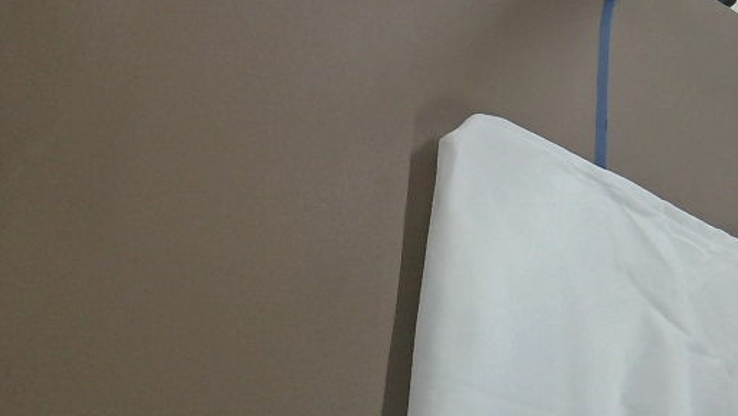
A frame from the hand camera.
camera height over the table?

11.8 inches

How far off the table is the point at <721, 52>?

0.0 inches

